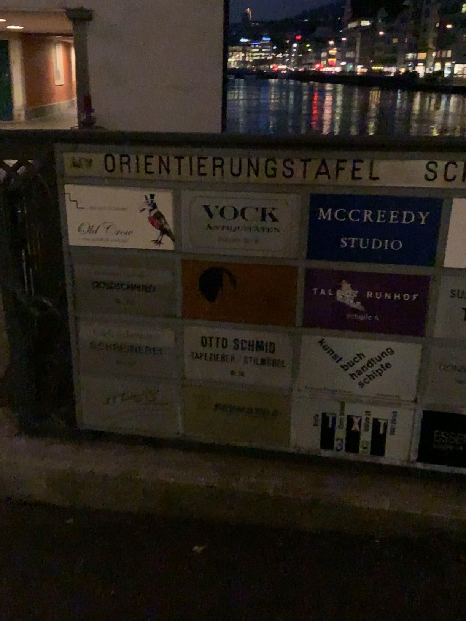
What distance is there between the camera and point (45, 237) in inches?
72.6

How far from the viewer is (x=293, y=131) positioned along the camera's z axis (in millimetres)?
1632

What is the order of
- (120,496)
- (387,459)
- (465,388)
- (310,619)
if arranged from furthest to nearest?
(120,496), (387,459), (465,388), (310,619)

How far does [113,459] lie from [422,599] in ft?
3.19

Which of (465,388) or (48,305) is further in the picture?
(48,305)

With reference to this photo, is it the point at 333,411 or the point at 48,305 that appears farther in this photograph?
the point at 48,305

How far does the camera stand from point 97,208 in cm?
172

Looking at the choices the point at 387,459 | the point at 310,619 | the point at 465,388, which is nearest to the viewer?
the point at 310,619

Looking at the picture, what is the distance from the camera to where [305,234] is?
1.63 meters

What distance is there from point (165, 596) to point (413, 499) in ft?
2.48

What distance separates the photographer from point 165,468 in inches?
75.9

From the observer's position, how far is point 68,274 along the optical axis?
1.82 meters

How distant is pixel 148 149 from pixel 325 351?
75 centimetres

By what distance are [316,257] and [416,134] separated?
1.32 ft

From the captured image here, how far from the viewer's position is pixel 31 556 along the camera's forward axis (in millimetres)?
1776

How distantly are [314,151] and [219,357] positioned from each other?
659 mm

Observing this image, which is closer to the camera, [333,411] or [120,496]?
[333,411]

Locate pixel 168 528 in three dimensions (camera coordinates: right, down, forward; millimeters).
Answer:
(-199, 670, 1883)

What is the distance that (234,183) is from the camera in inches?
63.7

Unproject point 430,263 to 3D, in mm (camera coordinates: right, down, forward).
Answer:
(520, -125, 1598)

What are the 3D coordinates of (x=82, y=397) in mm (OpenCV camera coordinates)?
(-486, 280, 1957)

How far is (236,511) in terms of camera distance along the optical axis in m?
1.89

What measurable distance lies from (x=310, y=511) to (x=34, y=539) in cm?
84
